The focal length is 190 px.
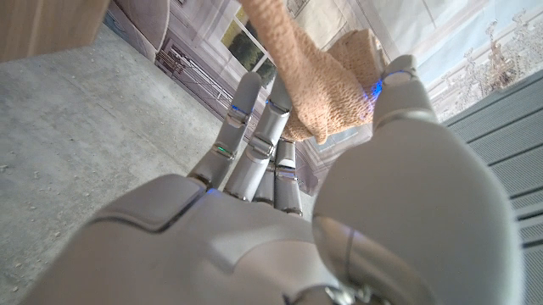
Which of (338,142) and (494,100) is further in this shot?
(494,100)

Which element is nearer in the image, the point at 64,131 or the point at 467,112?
the point at 64,131

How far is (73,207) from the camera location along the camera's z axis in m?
0.387

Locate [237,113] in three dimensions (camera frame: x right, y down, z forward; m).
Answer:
(-0.024, -0.027, 0.120)

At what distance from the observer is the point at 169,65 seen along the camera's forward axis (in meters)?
0.606

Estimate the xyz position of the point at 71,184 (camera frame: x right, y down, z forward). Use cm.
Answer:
(-43.3, 4.9, 40.2)

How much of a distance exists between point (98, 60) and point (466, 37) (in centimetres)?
99.6

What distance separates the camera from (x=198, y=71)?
0.617 m

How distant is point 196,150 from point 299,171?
0.446m

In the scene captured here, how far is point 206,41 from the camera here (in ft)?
1.892

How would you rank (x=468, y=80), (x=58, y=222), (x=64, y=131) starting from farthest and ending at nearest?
(x=468, y=80)
(x=64, y=131)
(x=58, y=222)

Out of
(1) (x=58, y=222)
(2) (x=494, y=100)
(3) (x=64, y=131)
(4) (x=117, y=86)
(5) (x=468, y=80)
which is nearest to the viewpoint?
(1) (x=58, y=222)

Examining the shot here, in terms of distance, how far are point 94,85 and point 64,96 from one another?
0.275ft

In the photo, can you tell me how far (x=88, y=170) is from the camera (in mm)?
434

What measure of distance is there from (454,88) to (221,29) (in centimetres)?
68.5

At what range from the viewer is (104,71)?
0.568m

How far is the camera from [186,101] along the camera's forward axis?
2.546 ft

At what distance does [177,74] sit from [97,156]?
31.9 centimetres

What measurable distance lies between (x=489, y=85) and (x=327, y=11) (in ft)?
1.635

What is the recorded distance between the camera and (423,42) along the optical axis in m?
0.459

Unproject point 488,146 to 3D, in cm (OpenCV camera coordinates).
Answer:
(125.3, -7.1, 111.0)

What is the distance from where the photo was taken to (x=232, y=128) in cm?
11.9

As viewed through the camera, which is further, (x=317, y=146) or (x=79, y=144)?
(x=317, y=146)
